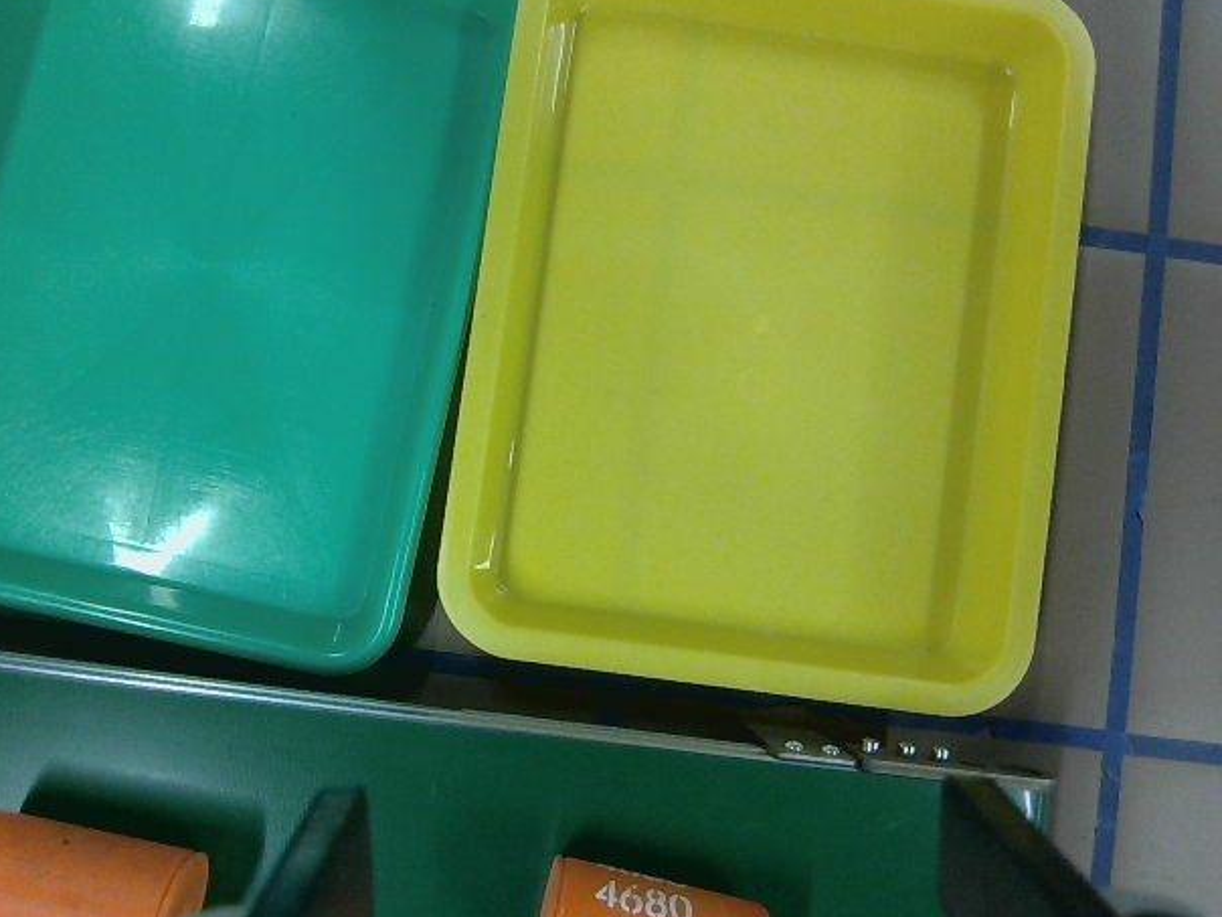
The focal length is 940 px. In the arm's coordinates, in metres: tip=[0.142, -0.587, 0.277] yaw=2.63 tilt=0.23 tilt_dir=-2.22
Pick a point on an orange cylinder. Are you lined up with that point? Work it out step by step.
Orange cylinder: at (29, 883)
Spot straight below the gripper: (591, 665)
Gap right in the image ≈ -0.208 m
Gap up in the image ≈ -0.070 m
Image right, in the arm's axes = (cos(yaw), sin(yaw)) = (cos(2.63), sin(2.63)) = (-0.872, 0.490)
Image up, in the arm's axes = (-sin(yaw), cos(yaw)) = (-0.490, -0.872)
Move = gap right * image right + gap up * image up = -0.208 * (-0.872, 0.490) + (-0.070) * (-0.490, -0.872) = (0.216, -0.041) m
New position = tip + move = (0.142, -0.587) + (0.216, -0.041) = (0.358, -0.628) m
Distance to move = sqrt(0.216^2 + (-0.041)^2) = 0.220 m
Lined up (within 0.02 m)? 0.220 >= 0.02, so no
